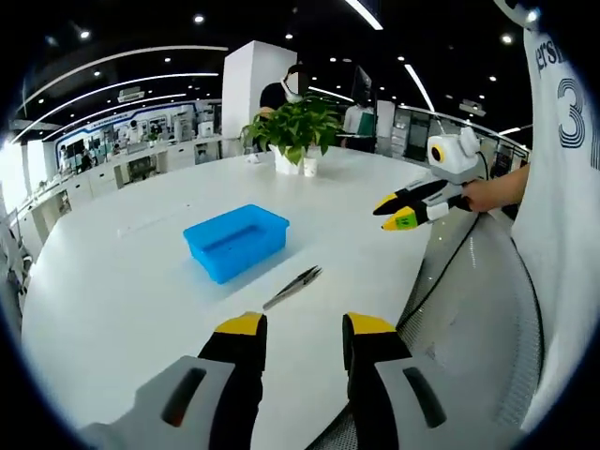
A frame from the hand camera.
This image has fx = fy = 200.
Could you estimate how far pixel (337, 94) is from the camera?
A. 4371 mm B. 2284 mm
A
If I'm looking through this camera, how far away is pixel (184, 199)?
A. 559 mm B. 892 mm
A
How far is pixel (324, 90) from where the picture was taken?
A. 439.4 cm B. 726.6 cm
A
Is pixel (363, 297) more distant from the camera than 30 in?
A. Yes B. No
B
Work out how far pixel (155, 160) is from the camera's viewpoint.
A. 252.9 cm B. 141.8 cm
A
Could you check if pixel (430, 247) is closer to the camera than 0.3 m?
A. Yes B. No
B
